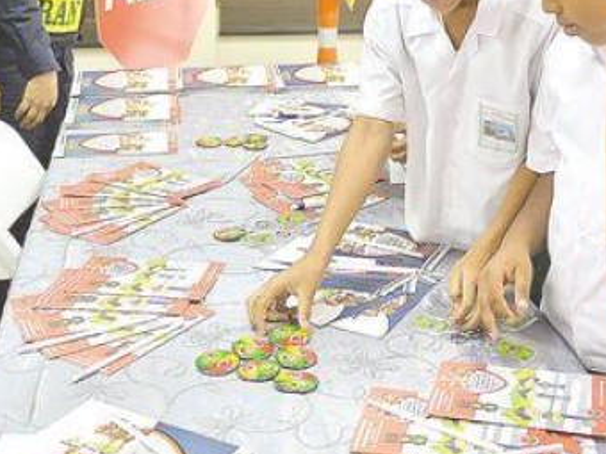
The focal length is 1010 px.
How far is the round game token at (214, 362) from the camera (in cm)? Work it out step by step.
Opposite edges: (194, 362), (240, 362)
Real size ≈ 6.2 cm
Size in pixels = 240 − 194 = 46 px
Depth = focal length × real size / size in pixels = 1010 × 6.2 / 46 = 136.1 cm
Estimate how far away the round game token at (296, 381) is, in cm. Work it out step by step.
Opposite edges: (273, 381), (318, 383)
Real size ≈ 5.9 cm
Size in pixels = √((318 − 273)² + (383 − 381)²) = 45 px
Depth = focal length × real size / size in pixels = 1010 × 5.9 / 45 = 132.4 cm
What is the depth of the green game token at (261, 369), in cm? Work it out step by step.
Opposite edges: (237, 370), (280, 370)
Real size ≈ 5.7 cm
Size in pixels = 280 − 237 = 43 px
Depth = focal length × real size / size in pixels = 1010 × 5.7 / 43 = 133.9 cm
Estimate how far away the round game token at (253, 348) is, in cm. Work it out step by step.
Opposite edges: (231, 348), (274, 348)
Real size ≈ 6.0 cm
Size in pixels = 274 − 231 = 43 px
Depth = focal length × real size / size in pixels = 1010 × 6.0 / 43 = 140.9 cm
